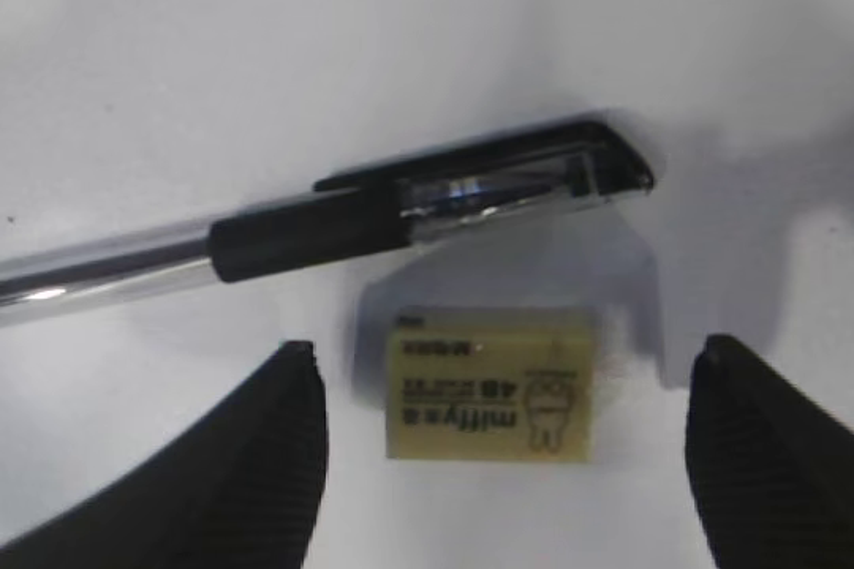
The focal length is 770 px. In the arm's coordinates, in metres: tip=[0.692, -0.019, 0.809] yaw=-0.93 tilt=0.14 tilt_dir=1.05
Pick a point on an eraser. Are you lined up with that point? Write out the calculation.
Eraser: at (494, 384)
Where the gripper would land: (501, 361)
Error right in the picture ≈ 0.000 m
Error up in the picture ≈ -0.002 m
Picture right, in the arm's axes = (cos(yaw), sin(yaw)) = (cos(-0.93), sin(-0.93)) = (0.598, -0.802)
Picture up, in the arm's axes = (-sin(yaw), cos(yaw)) = (0.802, 0.598)
Move = error right * picture right + error up * picture up = 0.000 * (0.598, -0.802) + (-0.002) * (0.802, 0.598) = (-0.002, -0.001) m
Target = tip + move = (0.692, -0.019) + (-0.002, -0.001) = (0.690, -0.020) m
Distance to move = sqrt((-0.002)^2 + (-0.001)^2) = 0.002 m
Lined up (within 0.02 m)? 0.002 < 0.02, so yes
